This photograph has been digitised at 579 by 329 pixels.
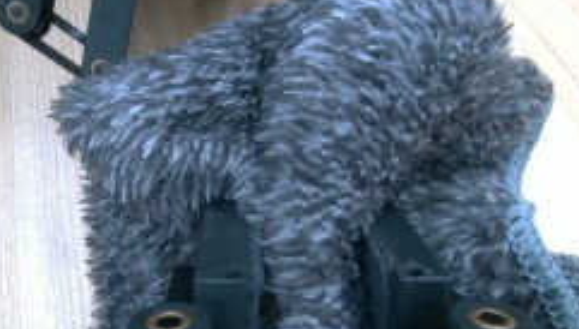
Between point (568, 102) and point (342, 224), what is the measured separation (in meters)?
0.143

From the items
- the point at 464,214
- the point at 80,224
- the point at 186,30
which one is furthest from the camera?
the point at 186,30

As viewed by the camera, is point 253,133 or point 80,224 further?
point 80,224

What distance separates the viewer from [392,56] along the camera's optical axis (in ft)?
0.299

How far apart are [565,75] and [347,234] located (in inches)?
5.93

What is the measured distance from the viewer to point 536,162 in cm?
17.8

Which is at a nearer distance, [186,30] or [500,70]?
[500,70]

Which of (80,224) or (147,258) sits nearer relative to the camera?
(147,258)

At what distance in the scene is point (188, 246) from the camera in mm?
95

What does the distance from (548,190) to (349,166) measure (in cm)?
11.3

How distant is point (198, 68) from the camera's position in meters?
0.098

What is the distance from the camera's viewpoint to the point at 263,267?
0.276 feet

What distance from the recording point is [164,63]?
4.00 inches

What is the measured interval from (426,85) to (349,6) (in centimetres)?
1.9

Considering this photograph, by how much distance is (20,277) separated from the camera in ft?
0.472

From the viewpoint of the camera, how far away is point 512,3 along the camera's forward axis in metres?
0.215

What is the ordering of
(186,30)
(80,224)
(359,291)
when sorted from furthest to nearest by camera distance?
1. (186,30)
2. (80,224)
3. (359,291)

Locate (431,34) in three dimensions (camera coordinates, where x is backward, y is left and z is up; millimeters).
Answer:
(-94, -24, 22)

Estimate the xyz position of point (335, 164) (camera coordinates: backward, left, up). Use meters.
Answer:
(-0.087, -0.007, 0.000)

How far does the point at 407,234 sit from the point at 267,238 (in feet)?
0.074

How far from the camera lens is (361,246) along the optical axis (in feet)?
0.285

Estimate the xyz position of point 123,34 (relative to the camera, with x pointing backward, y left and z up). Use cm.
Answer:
(-13.1, 4.2, 3.2)

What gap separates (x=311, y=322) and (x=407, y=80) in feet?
0.144
